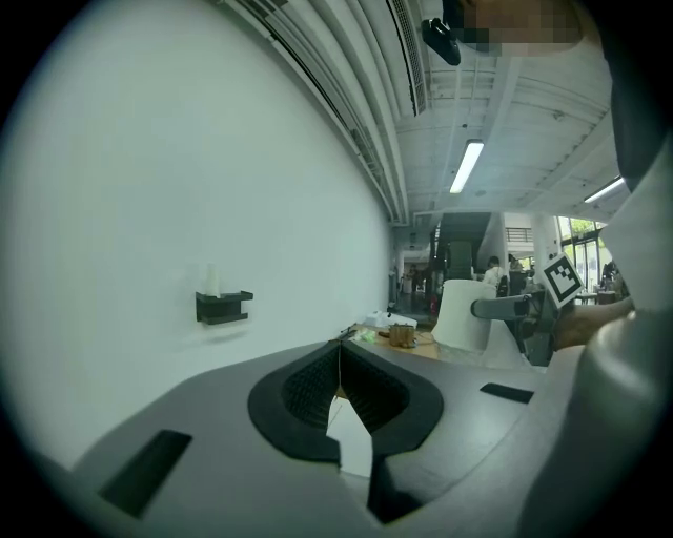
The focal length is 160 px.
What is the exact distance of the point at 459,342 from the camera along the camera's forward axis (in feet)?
0.67

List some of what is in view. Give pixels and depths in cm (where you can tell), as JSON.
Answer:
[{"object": "small pale old roll", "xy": [212, 281], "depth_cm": 40.5}, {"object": "white wall", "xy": [127, 211]}, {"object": "black wall-mounted holder", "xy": [223, 306], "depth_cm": 46.7}]

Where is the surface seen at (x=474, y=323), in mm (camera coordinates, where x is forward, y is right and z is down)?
(193, 212, 87)

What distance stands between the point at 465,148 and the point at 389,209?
79.62 inches

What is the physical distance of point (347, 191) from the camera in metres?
1.54

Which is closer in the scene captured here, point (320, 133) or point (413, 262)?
point (320, 133)

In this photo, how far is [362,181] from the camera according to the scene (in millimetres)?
2030

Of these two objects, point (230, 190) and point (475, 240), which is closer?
point (230, 190)

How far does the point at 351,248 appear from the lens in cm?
165.6

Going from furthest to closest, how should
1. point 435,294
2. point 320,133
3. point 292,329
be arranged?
point 435,294 > point 320,133 > point 292,329

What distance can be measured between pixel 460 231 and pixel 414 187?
7.231 ft

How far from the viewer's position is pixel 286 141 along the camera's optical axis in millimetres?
738

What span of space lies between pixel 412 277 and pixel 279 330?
14.553 feet

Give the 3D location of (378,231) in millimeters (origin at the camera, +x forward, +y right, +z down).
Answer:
(2826, 744, -652)

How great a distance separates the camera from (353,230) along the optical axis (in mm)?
1708

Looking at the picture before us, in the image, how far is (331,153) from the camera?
4.023 feet

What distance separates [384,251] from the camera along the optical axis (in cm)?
342.9

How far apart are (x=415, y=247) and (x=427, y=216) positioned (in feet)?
3.16
